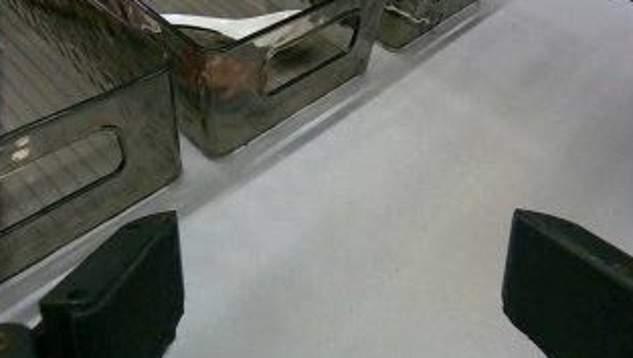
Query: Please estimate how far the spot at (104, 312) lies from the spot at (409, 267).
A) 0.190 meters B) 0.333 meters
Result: A
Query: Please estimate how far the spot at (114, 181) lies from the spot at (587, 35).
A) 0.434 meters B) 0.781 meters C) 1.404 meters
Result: A
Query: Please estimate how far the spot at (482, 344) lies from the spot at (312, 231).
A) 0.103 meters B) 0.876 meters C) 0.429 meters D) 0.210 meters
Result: A
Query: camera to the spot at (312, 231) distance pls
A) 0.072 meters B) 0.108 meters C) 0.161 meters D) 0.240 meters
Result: D
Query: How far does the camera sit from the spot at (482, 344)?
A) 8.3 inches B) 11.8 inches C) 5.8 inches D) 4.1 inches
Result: A
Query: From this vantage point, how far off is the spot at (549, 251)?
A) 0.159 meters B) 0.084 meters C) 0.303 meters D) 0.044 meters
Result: B
